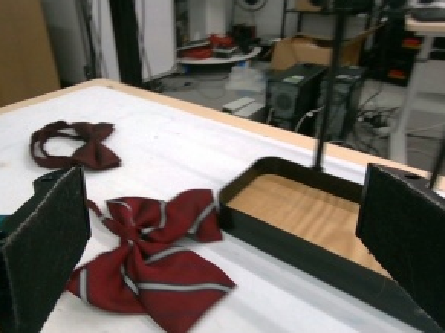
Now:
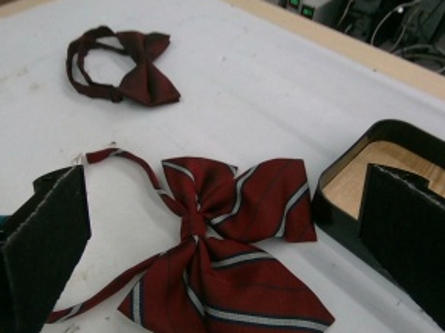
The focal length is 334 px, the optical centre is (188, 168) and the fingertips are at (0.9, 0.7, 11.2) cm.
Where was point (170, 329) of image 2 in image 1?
[110, 304]
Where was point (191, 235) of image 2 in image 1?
[127, 240]
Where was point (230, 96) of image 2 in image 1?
[159, 159]
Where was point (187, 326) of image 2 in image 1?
[124, 301]
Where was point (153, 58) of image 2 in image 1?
[101, 139]
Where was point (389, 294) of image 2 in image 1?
[276, 266]
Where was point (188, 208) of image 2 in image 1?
[125, 224]
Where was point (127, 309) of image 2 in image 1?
[75, 289]
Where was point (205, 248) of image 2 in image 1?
[138, 248]
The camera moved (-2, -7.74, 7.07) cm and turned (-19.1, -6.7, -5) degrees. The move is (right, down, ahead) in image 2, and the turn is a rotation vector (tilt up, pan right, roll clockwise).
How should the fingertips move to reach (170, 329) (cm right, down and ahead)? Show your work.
In image 1: (110, 304)
Lens distortion: small
Without the rotation = (110, 304) rotated by (19.1, 6.7, 5) degrees = (149, 180)
Parallax in y = 180 − 329 = -149 px
Pixels from centre = 180 − 168 = 12 px
Depth = (focal length × move down − pixels from centre × move ahead) ÷ parallax = (334 × (-7.74) − 12 × 7.07) ÷ (-149) = (-2585.16 − 84.84) ÷ (-149) = -2670 ÷ (-149) = 17.9 cm
Right of the camera = (x − centre x) × depth ÷ focal length = (170 − 188) × 17.9 ÷ 334 = -1.0 cm
Down from the camera = (y − centre y) × depth ÷ focal length = (329 − 168) × 17.9 ÷ 334 = 8.6 cm
From the fingertips = (right, down, depth) − fingertips = (-1.0, 8.6, 17.9) − (0.9, 0.7, 11.2) = (-1.9, 7.9, 6.7) cm
If I closed now, would that point be between the fingertips? no
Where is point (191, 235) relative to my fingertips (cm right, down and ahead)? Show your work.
In image 1: (127, 240)
Lens distortion: small
Without the rotation = (127, 240) rotated by (19.1, 6.7, 5) degrees = (166, 123)
Parallax in y = 123 − 235 = -112 px
Pixels from centre = 123 − 168 = -45 px
Depth = (focal length × move down − pixels from centre × move ahead) ÷ parallax = (334 × (-7.74) − (-45) × 7.07) ÷ (-112) = (-2585.16 − (-318.15)) ÷ (-112) = -2267.01 ÷ (-112) = 20.2 cm
Right of the camera = (x − centre x) × depth ÷ focal length = (191 − 188) × 20.2 ÷ 334 = 0.2 cm
Down from the camera = (y − centre y) × depth ÷ focal length = (235 − 168) × 20.2 ÷ 334 = 4.1 cm
From the fingertips = (right, down, depth) − fingertips = (0.2, 4.1, 20.2) − (0.9, 0.7, 11.2) = (-0.7, 3.4, 9.0) cm
If I closed now, would that point be between the fingertips? no
